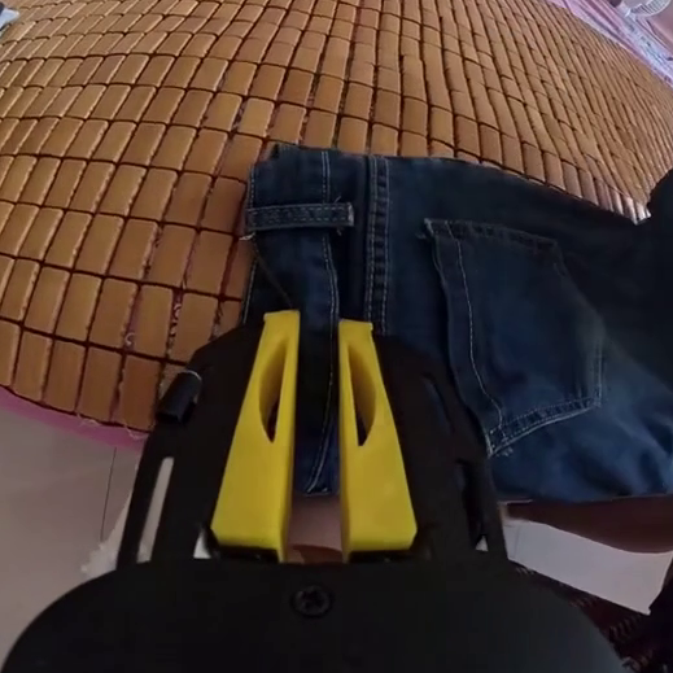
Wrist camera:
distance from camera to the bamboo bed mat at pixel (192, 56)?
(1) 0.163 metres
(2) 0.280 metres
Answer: 2
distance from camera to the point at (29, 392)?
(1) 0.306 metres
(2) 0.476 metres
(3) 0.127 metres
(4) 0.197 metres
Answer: 4
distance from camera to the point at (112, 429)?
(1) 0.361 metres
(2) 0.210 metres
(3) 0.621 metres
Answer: 2
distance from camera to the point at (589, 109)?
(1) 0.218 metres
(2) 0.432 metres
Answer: 2
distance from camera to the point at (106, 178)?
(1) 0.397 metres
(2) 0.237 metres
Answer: 2
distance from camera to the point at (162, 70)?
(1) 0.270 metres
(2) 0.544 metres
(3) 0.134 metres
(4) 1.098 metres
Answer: 1
